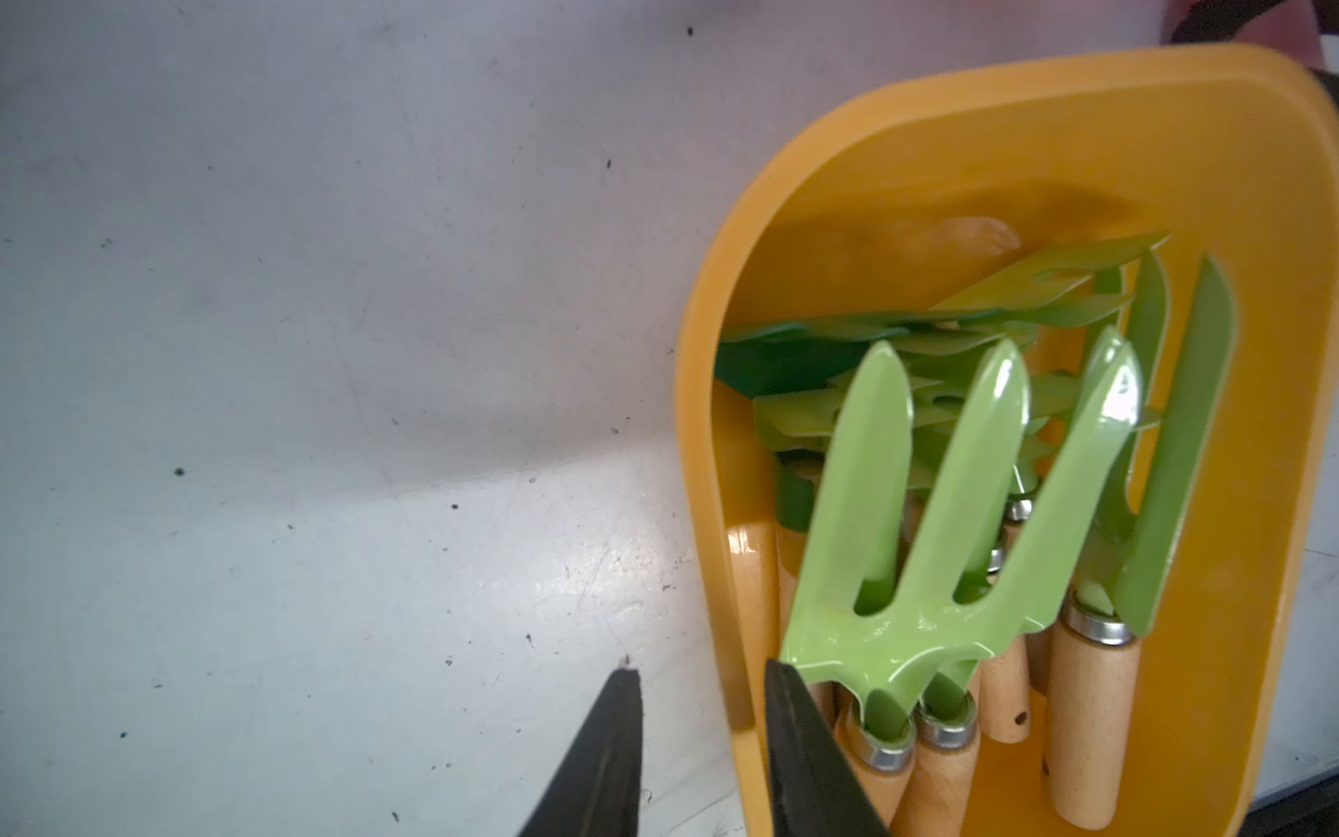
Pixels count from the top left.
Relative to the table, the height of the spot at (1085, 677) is 4 centimeters.
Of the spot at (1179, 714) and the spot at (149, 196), the spot at (1179, 714) is higher.
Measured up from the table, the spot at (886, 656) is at 5 centimeters.
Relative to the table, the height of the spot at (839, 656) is 5 centimeters.
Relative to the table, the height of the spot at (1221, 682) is 5 centimeters.
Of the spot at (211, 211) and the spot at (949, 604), the spot at (211, 211) is lower.
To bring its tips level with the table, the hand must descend 6 centimeters.
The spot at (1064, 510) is 6 centimeters above the table.
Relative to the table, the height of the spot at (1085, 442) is 6 centimeters.
